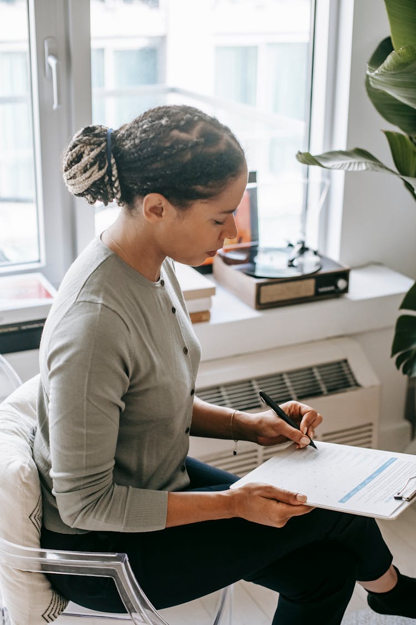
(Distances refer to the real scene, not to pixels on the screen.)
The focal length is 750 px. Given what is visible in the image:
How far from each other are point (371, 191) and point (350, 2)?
541 millimetres

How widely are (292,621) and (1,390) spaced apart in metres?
0.71

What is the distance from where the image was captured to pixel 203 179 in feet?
3.68

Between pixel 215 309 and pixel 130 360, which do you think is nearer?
pixel 130 360

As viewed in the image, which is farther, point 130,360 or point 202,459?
point 202,459

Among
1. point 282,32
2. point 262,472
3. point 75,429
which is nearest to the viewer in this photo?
point 75,429

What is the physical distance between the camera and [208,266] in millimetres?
2287

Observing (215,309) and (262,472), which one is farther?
(215,309)

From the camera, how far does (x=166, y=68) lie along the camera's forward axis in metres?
2.13

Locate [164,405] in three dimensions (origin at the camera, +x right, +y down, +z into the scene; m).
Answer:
(-0.07, 0.15, 1.20)

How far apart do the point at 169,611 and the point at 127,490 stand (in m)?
0.75

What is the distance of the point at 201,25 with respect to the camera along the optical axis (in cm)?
214

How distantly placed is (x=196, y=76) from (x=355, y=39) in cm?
46

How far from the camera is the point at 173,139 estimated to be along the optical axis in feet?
3.64

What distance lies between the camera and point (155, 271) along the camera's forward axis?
4.10 feet

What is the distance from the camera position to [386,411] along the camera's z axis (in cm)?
242

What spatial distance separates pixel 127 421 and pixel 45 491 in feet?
0.59

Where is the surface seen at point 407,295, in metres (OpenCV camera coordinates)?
(0.51, -0.04, 1.92)

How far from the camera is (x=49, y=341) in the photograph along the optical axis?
43.8 inches

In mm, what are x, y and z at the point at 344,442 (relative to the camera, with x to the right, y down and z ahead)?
(397, 379, 2188)

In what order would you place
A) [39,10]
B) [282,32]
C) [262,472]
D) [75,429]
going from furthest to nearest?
[282,32] > [39,10] > [262,472] > [75,429]

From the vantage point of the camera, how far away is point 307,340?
216 centimetres

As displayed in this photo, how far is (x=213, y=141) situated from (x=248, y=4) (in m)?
1.25
